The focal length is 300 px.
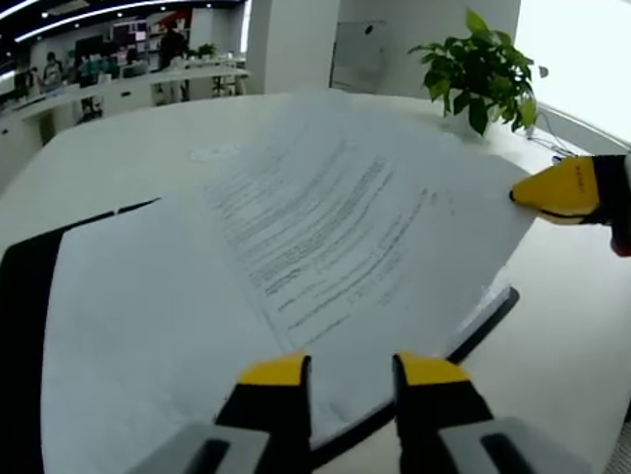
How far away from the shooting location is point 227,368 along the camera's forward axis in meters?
0.156

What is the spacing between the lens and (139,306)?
7.42 inches

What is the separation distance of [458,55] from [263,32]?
7.488 ft

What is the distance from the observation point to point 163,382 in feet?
0.471

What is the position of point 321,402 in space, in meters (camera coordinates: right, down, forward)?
(0.001, 0.090, 0.142)

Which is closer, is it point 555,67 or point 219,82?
point 555,67

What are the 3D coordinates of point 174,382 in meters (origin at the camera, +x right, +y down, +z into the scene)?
(-0.086, 0.086, 0.145)

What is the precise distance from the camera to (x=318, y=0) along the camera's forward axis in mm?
2156

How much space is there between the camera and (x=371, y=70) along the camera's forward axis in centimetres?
287.1

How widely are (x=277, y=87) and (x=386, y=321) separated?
2.816 m

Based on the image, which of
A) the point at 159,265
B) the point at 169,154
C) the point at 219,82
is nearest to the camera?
the point at 159,265

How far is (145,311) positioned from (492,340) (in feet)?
0.847

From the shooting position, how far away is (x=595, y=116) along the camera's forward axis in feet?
4.023

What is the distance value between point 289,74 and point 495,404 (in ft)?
9.620

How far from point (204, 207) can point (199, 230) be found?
0.042m

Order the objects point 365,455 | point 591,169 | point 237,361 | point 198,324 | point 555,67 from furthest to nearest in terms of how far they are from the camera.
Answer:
1. point 555,67
2. point 198,324
3. point 237,361
4. point 365,455
5. point 591,169

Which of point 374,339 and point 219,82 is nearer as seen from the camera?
point 374,339

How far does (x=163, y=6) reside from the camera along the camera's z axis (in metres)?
4.205

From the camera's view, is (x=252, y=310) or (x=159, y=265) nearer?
(x=252, y=310)

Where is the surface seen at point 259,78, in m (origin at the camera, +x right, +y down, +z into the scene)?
(-0.575, -1.496, 2.493)

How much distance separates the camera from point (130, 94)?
5.398ft

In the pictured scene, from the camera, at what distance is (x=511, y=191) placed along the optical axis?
0.133 meters

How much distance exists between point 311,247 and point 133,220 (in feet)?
0.654
